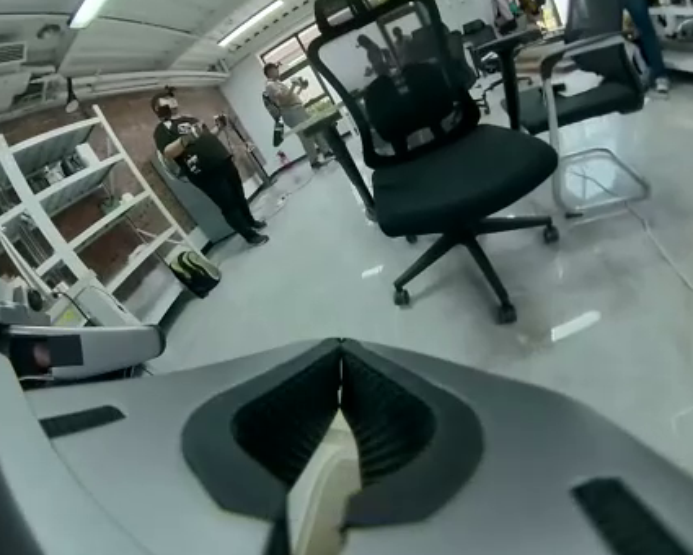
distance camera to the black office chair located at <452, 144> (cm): 74
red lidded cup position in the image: not visible
